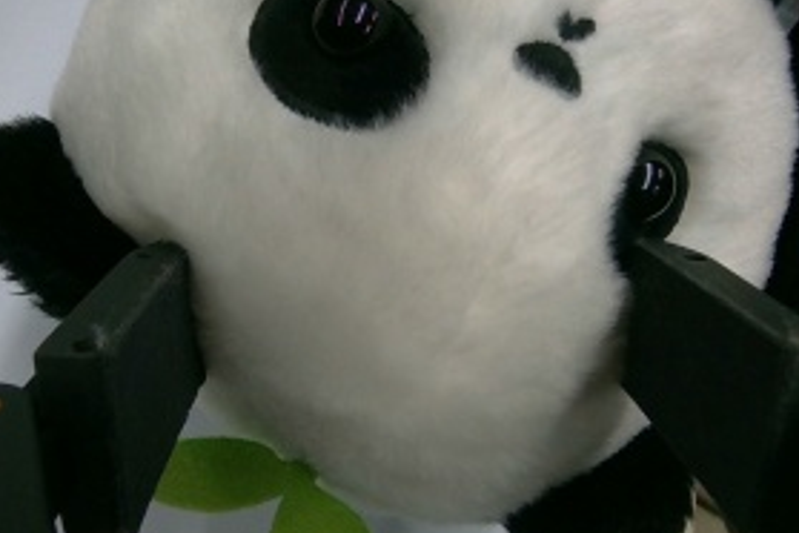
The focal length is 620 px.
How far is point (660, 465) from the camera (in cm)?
10.2
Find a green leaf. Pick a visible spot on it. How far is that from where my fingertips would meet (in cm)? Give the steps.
Where the fingertips would meet: at (407, 274), depth ~ 11.4 cm
Green leaf: at (227, 474), depth ~ 16.7 cm
Forward = object depth - fingertip depth = 16.7 - 11.4 = 5.3 cm
Right of the fingertips ~ -4.4 cm
Down from the fingertips ~ 5.8 cm
Distance = sqrt(forward**2 + right**2 + down**2) = sqrt(5.3**2 + (-4.4)**2 + 5.8**2) = 9.0 cm
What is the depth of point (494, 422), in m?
0.092
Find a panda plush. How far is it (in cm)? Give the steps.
Position in the image: (410, 90)
Opposite edges: (71, 57), (766, 272)
Span in pixels = sqrt((766 - 71)**2 + (272 - 57)**2) = 727 px
True span ~ 11.0 cm
Distance from the camera = focal length * true span / span in pixels = 620 * 11.0 / 727 = 9.4 cm
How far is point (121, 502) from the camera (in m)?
0.069
